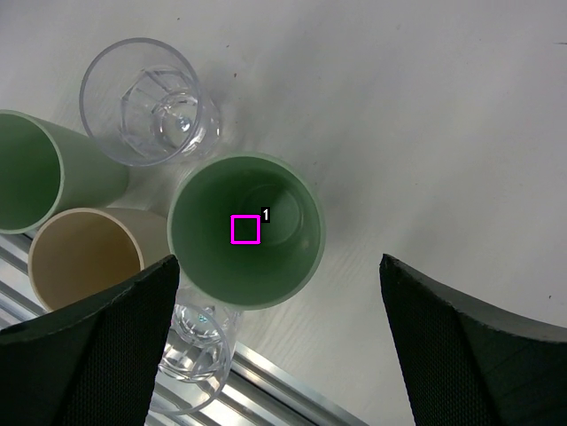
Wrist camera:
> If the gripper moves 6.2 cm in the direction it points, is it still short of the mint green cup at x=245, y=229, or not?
Yes
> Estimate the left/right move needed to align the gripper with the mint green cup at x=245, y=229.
3.0 cm left, more or less.
